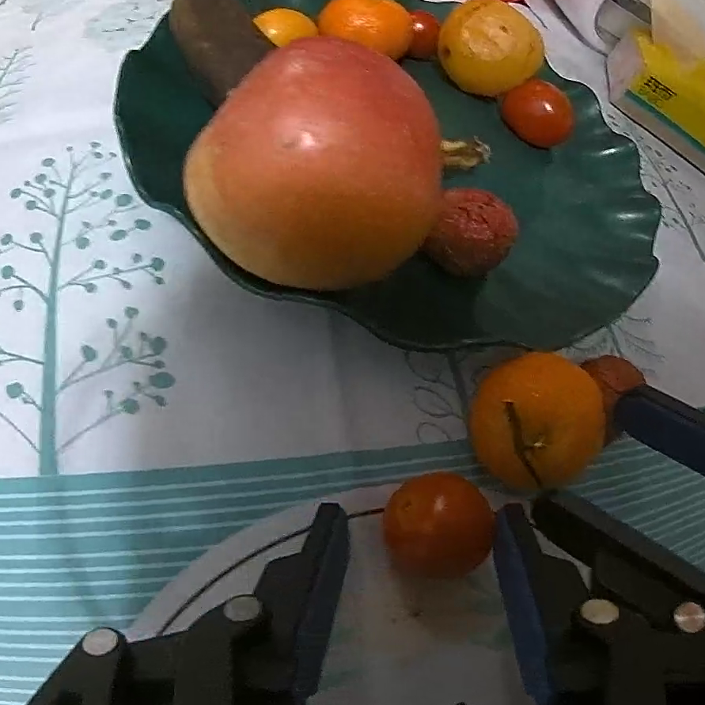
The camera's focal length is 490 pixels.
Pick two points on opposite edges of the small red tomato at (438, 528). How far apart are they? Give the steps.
True size ~ 2.8 cm
Edges: (438, 471), (438, 579)
Apparent size = 579 - 471 = 108 px
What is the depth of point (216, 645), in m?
0.066
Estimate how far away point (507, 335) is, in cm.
14.1
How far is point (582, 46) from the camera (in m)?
0.334
